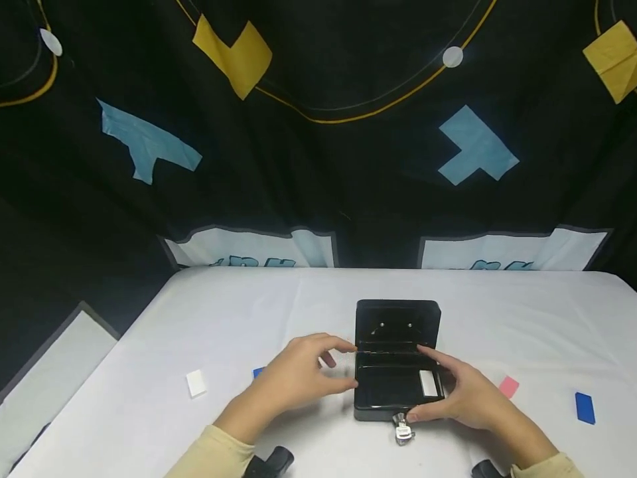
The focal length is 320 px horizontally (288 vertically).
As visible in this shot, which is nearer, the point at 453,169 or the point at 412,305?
the point at 412,305

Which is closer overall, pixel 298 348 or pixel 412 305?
pixel 298 348

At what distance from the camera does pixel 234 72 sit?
52.1cm

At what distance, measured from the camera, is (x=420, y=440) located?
407 mm

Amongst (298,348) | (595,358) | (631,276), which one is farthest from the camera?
(631,276)

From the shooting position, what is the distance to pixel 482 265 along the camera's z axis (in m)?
0.697

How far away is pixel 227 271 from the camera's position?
753 mm

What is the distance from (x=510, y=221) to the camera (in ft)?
1.944

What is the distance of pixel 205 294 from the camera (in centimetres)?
68.5

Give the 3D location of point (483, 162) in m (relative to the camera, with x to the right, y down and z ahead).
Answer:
(0.278, -0.144, 0.512)

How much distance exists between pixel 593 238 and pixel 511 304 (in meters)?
0.244

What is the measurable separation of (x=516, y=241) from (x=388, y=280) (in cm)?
28.7

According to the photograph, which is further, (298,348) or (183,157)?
(183,157)

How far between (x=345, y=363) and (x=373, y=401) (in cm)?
7.6

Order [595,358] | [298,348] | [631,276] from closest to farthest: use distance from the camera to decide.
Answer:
[298,348] < [595,358] < [631,276]

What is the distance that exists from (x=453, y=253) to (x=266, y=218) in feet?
1.332

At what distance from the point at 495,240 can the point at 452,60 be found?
1.291 feet

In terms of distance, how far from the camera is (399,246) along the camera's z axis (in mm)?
670

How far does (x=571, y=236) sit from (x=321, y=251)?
1.753 feet

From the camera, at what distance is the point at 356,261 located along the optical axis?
72.2 centimetres

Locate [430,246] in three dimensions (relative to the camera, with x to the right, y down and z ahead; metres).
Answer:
(0.240, 0.017, 0.665)

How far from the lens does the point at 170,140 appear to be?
0.555 meters

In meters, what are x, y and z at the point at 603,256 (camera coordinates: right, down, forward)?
(0.618, 0.043, 0.622)
